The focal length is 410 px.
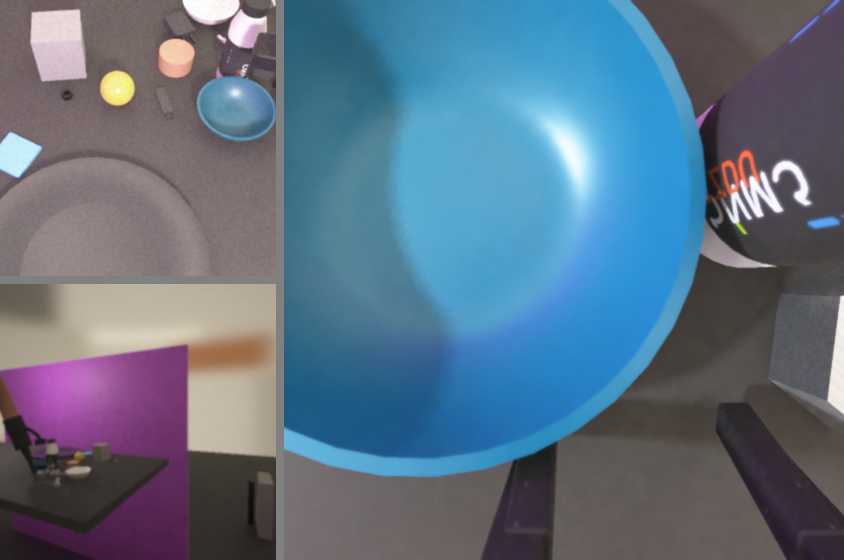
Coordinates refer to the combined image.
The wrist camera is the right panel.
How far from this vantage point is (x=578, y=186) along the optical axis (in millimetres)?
94

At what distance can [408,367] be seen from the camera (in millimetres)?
84

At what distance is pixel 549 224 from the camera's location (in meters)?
0.095

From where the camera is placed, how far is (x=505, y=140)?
94mm

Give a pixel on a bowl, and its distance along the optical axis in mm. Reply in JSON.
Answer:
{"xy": [476, 224], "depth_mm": 93}

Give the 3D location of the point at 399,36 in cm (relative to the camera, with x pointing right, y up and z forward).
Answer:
(-3.3, 4.9, 8.3)

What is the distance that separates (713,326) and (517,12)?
0.274ft

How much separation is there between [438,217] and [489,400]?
42mm

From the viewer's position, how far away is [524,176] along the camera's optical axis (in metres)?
0.095

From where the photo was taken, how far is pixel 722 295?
0.105 m

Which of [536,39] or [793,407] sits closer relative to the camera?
[536,39]

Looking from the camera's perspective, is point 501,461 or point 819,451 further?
point 819,451

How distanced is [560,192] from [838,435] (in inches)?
3.84

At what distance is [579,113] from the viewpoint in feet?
0.291

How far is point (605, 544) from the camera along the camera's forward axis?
0.101 m

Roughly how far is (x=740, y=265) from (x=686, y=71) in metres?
0.051

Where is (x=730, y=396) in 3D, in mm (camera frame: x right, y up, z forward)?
(43, -30, 105)
